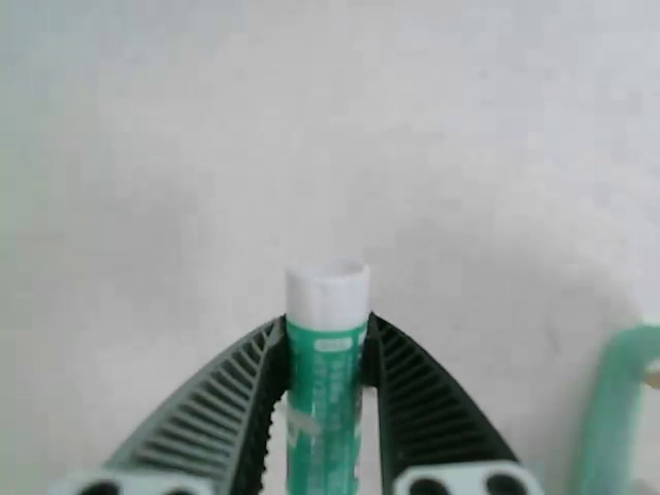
Question: delta depth the glue stick seen at (325, 402) vs point (192, 453)?
Answer: approx. 0.035 metres

Question: does point (197, 240) exceed 0.4 metres in distance from the camera
Answer: no

Question: Tell me how far into the scene point (481, 365) sits, measured from the camera.
Answer: approx. 0.240 metres

Question: Depth estimate for point (294, 84), please.
Answer: approx. 0.248 metres

Question: i need the depth for point (462, 295)
Answer: approx. 0.241 metres

Question: Estimate the distance from the camera to point (384, 430).
Answer: approx. 0.093 metres

